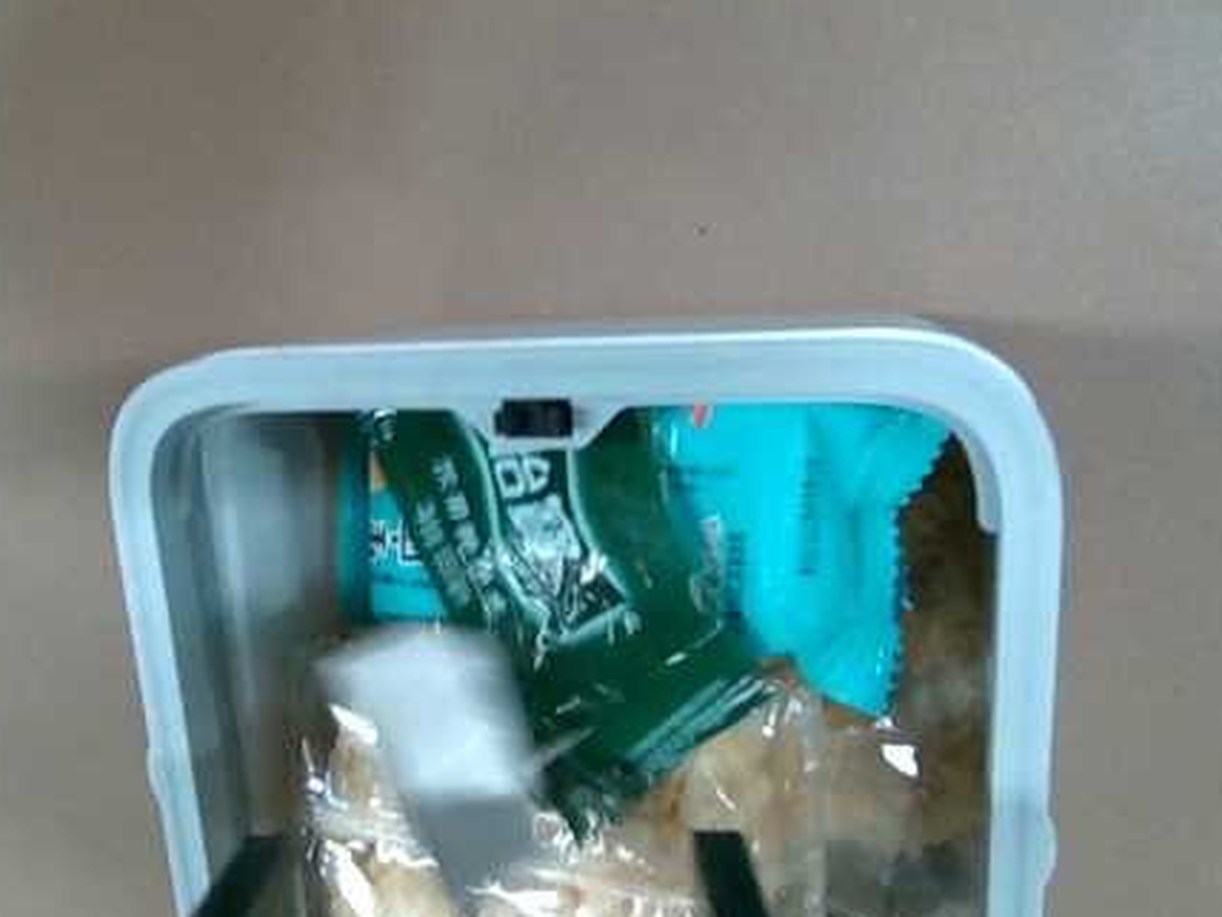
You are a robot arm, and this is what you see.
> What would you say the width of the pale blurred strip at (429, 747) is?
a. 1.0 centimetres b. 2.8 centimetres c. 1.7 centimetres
b
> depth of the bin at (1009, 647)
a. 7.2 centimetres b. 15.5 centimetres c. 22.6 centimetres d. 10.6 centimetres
b
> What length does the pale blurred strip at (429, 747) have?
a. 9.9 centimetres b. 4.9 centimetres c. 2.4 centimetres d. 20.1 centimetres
b
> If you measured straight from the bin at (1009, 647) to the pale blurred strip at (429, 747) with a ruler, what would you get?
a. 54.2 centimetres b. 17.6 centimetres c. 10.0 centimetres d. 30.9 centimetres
c
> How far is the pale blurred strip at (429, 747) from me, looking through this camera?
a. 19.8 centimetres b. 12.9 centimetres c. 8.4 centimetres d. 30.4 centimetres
a
